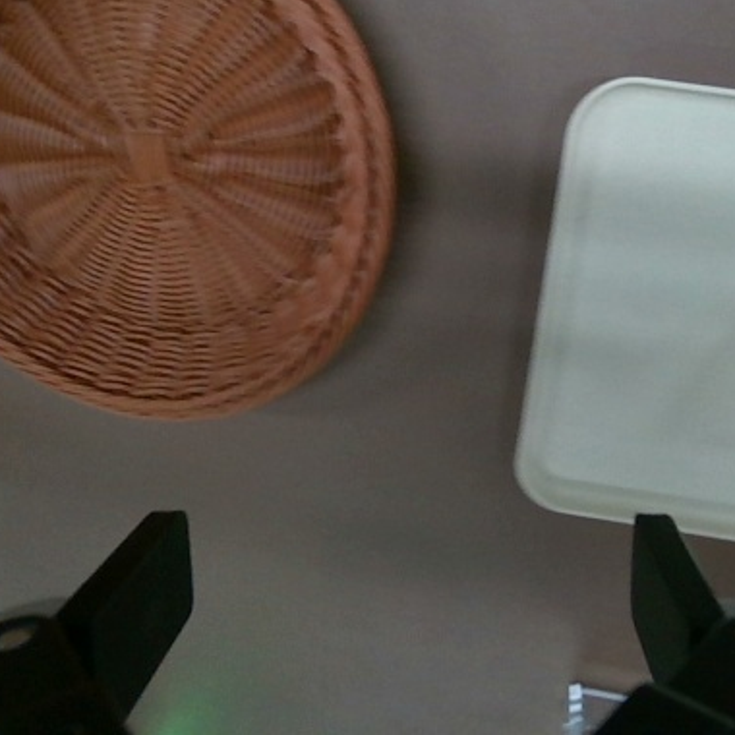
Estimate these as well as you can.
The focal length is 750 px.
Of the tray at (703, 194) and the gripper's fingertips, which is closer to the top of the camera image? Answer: The tray at (703, 194) is nearer the top of the camera image than the gripper's fingertips.
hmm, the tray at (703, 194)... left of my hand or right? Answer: Should be right.
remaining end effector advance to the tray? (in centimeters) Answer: About 25.5 cm, forward only.
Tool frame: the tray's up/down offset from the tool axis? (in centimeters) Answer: Estimate: 5.8 cm up.
